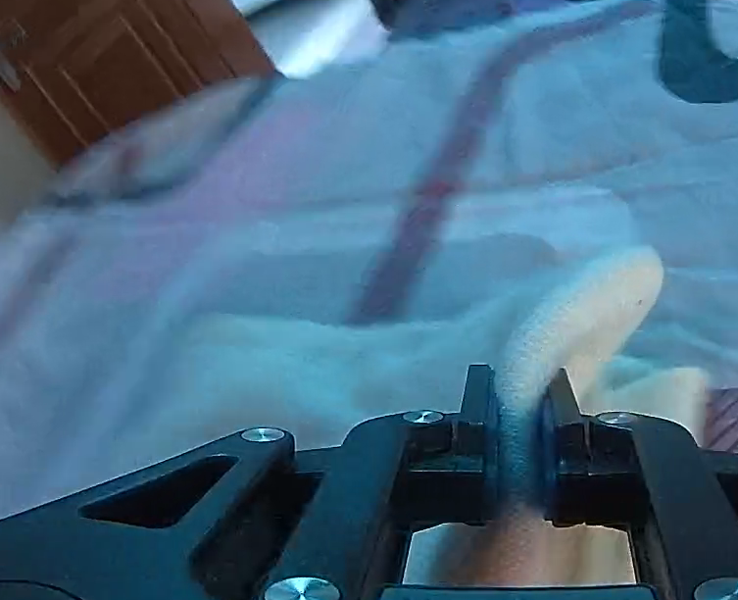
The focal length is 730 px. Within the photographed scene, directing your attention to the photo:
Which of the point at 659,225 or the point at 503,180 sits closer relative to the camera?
the point at 659,225

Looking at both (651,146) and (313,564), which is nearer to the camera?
(313,564)

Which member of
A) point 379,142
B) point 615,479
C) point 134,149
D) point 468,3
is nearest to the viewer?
point 615,479

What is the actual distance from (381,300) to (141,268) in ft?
0.64

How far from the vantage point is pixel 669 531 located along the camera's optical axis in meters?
0.07

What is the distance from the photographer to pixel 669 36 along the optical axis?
0.29m

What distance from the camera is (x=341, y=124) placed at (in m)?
0.41

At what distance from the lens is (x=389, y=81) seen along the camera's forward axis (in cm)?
41.5

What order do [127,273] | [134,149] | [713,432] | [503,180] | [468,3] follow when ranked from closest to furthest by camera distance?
1. [713,432]
2. [503,180]
3. [127,273]
4. [134,149]
5. [468,3]

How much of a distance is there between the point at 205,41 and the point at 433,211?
2477 mm

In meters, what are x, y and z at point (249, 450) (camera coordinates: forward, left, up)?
(0.089, 0.015, -0.019)

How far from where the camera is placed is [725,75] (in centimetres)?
25.5

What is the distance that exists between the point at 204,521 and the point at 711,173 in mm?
214

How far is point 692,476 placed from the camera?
0.08m

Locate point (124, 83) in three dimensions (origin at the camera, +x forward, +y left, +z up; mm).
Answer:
(2303, 846, 692)

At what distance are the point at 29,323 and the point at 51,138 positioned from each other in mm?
1934

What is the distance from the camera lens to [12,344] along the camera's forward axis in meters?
0.45

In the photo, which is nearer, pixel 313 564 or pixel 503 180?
pixel 313 564

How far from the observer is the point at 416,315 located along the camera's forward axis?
26.6cm

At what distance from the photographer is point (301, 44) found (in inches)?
132.42

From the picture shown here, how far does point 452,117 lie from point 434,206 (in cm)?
6.7

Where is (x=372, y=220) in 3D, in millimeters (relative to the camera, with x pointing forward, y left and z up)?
(324, -2, 35)

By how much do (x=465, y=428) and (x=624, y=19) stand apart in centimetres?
29.2
